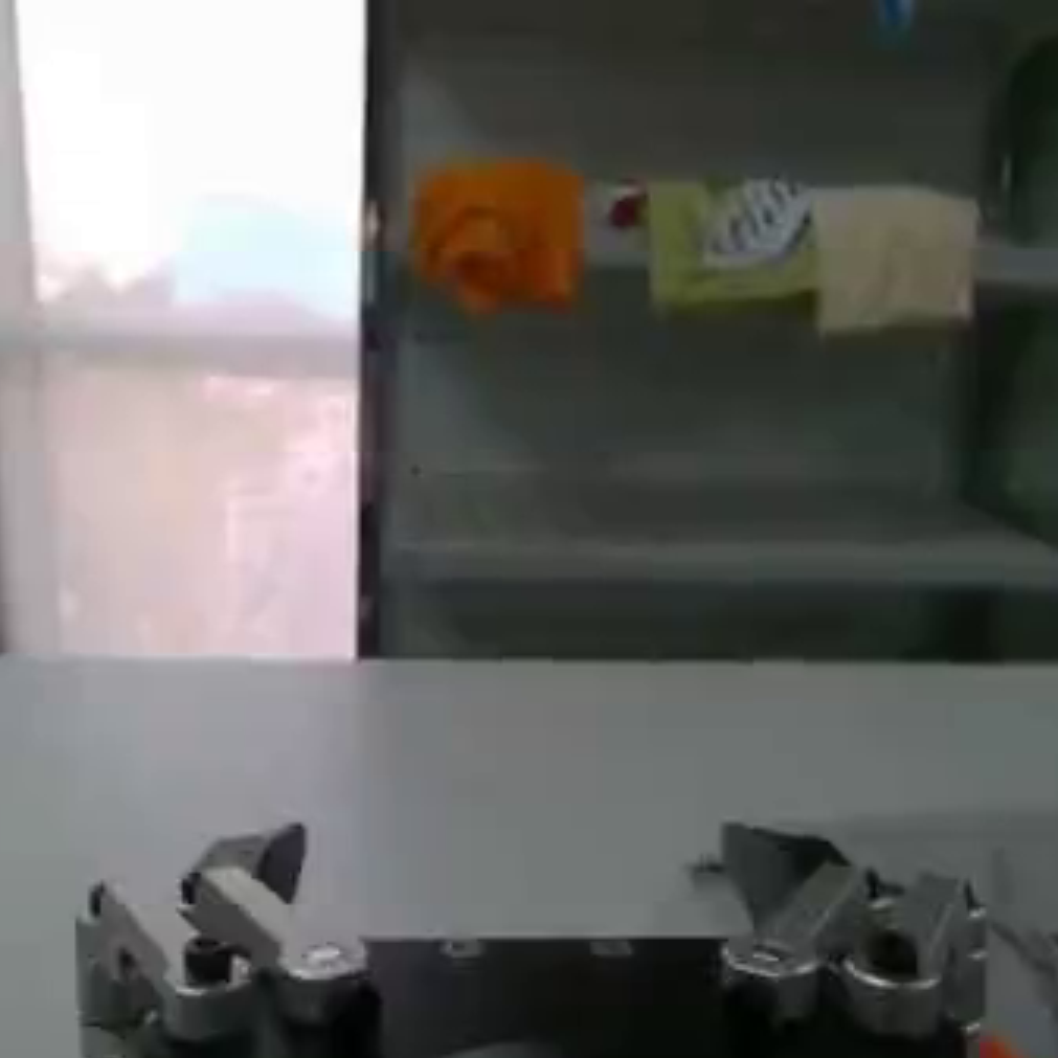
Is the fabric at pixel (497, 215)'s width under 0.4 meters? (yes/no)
yes
